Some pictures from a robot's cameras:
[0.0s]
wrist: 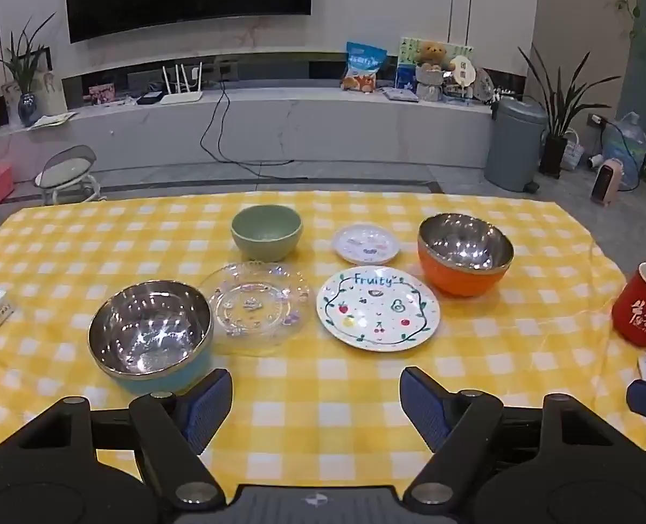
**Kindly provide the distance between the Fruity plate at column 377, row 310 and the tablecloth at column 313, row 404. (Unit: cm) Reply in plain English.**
Best guess: 15 centimeters.

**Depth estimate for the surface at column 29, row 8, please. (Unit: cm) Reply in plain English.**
I'd estimate 136 centimeters.

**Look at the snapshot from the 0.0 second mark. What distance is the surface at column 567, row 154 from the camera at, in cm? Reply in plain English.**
It's 193 centimeters away.

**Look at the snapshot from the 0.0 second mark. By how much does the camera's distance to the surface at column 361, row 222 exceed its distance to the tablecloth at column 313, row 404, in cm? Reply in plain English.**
27 centimeters.

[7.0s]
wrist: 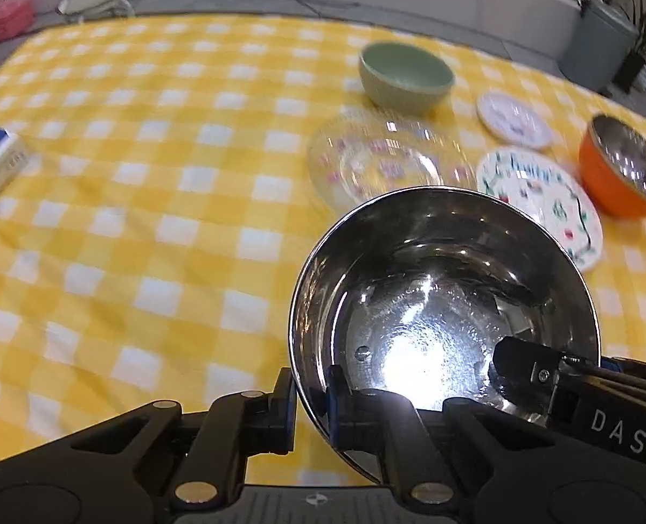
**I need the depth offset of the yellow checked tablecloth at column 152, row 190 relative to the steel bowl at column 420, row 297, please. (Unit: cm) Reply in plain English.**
The yellow checked tablecloth at column 152, row 190 is farther by 13 centimeters.

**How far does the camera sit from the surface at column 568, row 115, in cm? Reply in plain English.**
46 centimeters from the camera.

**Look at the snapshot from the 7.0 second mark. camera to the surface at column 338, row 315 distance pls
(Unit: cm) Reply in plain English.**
Its depth is about 17 centimeters.

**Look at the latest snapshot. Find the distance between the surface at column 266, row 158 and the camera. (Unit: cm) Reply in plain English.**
It's 34 centimeters away.

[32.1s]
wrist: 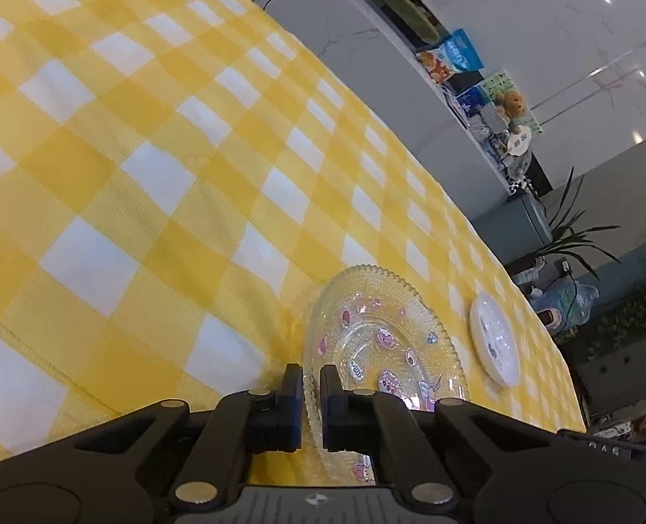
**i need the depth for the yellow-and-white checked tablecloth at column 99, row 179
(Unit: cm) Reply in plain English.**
Roughly 14 centimeters from the viewpoint.

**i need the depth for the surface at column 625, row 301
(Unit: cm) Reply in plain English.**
The camera is 220 centimeters from the surface at column 625, row 301.

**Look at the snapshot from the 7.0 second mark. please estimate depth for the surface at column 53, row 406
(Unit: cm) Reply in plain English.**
About 21 centimeters.

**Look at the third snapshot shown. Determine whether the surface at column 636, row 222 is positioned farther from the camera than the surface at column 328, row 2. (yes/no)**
Yes.

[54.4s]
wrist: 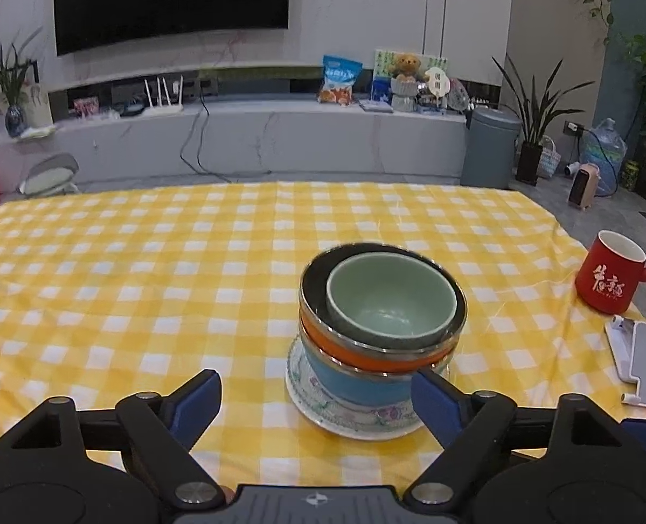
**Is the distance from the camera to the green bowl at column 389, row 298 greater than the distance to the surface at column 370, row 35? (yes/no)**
No.

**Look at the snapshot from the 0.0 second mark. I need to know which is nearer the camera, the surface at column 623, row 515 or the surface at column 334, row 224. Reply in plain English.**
The surface at column 623, row 515 is closer.

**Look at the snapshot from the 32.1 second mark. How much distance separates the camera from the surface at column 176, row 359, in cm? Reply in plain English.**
It's roughly 13 centimeters from the lens.

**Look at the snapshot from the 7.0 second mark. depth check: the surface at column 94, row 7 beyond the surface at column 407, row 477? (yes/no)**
Yes.

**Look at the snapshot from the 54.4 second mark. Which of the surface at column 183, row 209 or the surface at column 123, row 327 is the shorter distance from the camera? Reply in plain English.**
The surface at column 123, row 327 is nearer.

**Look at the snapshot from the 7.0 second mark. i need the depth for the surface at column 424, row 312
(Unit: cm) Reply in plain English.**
I'd say 18 centimeters.

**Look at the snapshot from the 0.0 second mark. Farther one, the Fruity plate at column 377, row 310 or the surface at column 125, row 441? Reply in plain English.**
The Fruity plate at column 377, row 310 is further away.

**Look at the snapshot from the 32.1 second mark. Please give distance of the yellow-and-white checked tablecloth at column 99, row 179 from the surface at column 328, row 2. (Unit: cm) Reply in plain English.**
Close to 142 centimeters.

